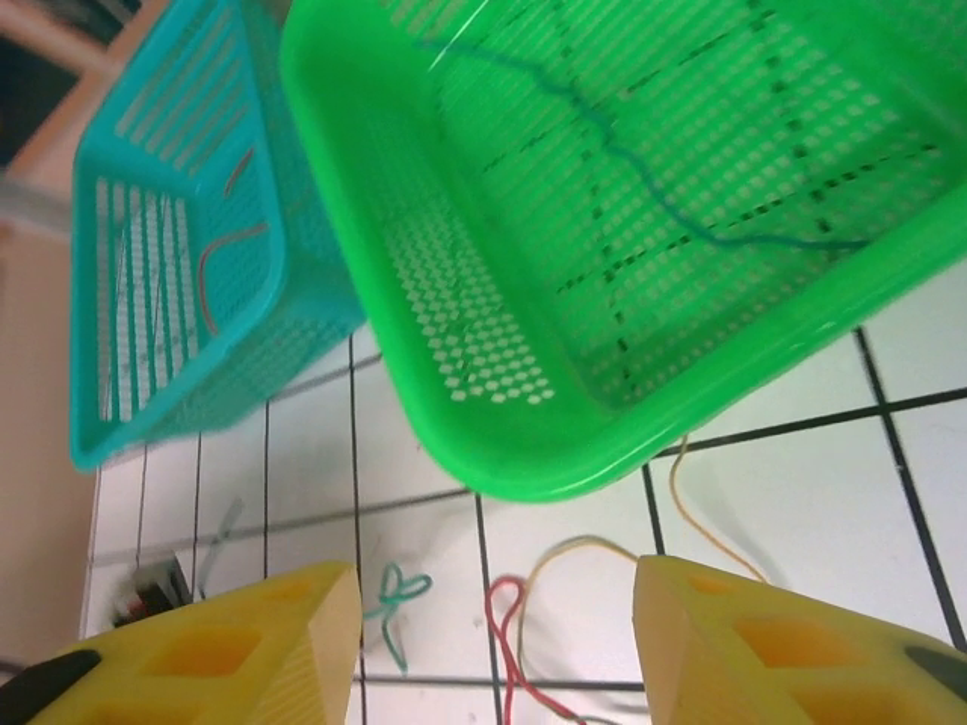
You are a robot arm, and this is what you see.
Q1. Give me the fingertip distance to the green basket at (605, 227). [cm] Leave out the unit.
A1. 25.8

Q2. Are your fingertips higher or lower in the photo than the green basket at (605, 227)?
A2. lower

